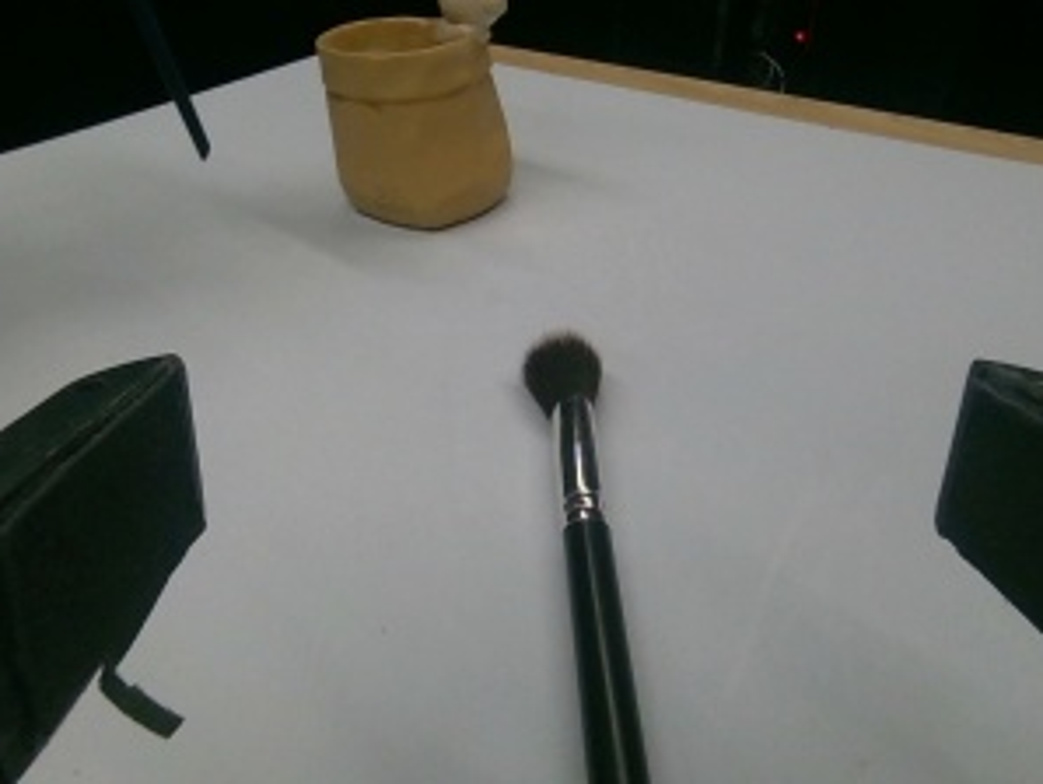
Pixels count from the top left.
closest to cam between the dark thin handle at pixel (607, 687) and the black makeup brush at pixel (561, 369)?
[A] the dark thin handle [B] the black makeup brush
Answer:
A
Does the tan cup at pixel (421, 145) fit in 0.2 m of space side to side?
[A] No [B] Yes
Answer:
B
how far is it the black makeup brush at pixel (561, 369) to the dark thin handle at pixel (607, 687)
[A] 0.05 m [B] 0.10 m [C] 0.03 m [D] 0.01 m
Answer:
B
